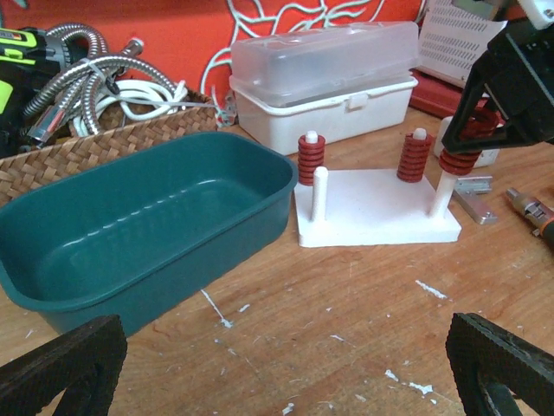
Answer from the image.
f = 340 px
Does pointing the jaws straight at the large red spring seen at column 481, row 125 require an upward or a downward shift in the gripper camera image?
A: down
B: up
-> B
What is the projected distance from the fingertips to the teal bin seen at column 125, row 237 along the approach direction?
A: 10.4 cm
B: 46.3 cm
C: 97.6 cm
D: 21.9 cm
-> D
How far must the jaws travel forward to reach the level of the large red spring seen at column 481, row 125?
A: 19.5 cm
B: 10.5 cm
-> A
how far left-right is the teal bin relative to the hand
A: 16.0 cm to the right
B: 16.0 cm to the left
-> B
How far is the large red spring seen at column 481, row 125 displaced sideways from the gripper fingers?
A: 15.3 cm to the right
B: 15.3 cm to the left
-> A
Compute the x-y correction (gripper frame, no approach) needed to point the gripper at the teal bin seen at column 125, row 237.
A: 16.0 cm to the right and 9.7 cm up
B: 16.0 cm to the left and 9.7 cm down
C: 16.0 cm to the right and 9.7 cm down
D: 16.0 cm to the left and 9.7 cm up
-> B
